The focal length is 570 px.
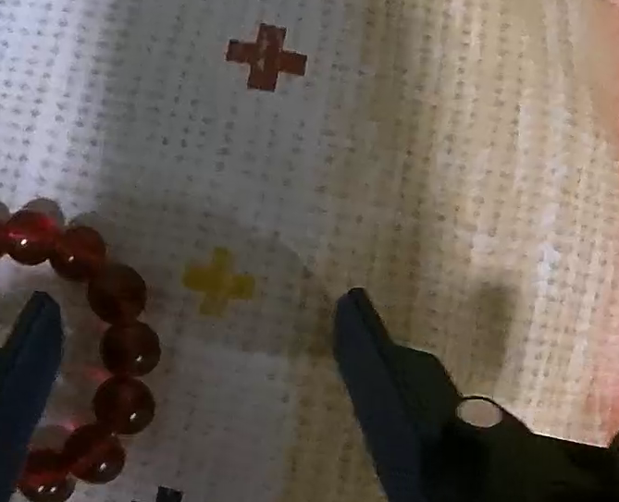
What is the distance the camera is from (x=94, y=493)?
11.5cm

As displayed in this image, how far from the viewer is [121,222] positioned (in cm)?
12.7

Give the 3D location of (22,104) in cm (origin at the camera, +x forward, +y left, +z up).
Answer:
(12.8, 7.2, 3.6)

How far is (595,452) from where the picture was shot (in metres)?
0.081

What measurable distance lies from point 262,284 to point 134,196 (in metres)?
0.036

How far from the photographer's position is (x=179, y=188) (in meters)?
0.130

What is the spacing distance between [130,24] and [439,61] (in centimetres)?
8.4

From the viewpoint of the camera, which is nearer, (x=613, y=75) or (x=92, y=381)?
(x=92, y=381)

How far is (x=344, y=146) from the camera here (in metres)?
0.137

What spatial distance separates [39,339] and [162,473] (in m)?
0.043

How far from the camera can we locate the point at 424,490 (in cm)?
7.4

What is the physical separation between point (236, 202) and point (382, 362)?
0.055m

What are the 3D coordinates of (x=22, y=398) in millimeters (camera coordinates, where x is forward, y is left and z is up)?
(85, 47, -26)

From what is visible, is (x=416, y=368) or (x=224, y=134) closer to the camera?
(x=416, y=368)

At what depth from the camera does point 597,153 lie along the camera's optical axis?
0.150 m

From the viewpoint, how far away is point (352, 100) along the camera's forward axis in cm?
14.0

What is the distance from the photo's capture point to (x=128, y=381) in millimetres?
116

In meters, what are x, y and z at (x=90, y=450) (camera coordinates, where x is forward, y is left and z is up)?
(0.112, 0.045, -0.045)

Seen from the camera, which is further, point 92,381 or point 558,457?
point 92,381

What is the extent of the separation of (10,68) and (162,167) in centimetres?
5.1

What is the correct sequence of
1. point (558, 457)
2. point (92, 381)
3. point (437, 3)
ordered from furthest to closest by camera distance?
1. point (437, 3)
2. point (92, 381)
3. point (558, 457)

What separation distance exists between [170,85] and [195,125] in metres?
0.013

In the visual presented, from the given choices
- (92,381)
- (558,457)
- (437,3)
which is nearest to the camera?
(558,457)
